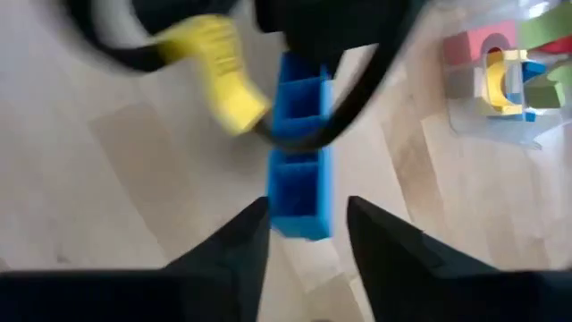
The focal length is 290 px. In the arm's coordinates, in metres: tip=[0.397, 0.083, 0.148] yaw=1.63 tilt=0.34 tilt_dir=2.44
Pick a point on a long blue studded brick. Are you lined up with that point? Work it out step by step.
Long blue studded brick: at (300, 171)
Where the gripper would land: (255, 162)
Gap right in the image: about 0.010 m
Gap up in the image: about 0.007 m (as if seen from straight overhead; perspective puts the point's pixel below the landing spot)
Image right, in the arm's axes = (cos(yaw), sin(yaw)) = (cos(1.63), sin(1.63)) = (-0.059, 0.998)
Image up, in the arm's axes = (-sin(yaw), cos(yaw)) = (-0.998, -0.059)
Move = gap right * image right + gap up * image up = 0.010 * (-0.059, 0.998) + 0.007 * (-0.998, -0.059) = (-0.008, 0.010) m
Target = tip + move = (0.397, 0.083) + (-0.008, 0.010) = (0.389, 0.093) m
Distance to move = sqrt((-0.008)^2 + 0.010^2) = 0.013 m
Lined up (within 0.02 m)? 0.013 < 0.02, so yes
